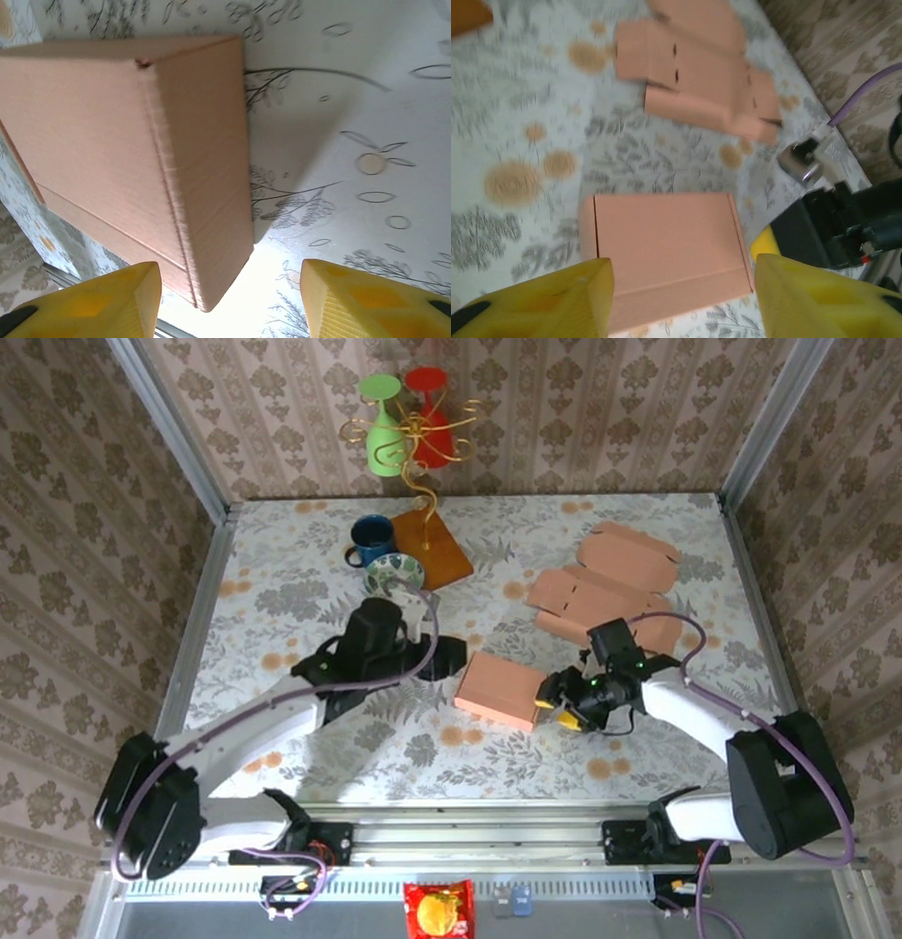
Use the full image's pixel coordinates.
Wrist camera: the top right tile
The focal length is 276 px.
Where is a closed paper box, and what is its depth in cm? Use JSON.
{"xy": [665, 253], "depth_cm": 22.6}
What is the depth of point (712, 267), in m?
0.245
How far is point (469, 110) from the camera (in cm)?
23.3
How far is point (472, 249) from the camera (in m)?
0.198
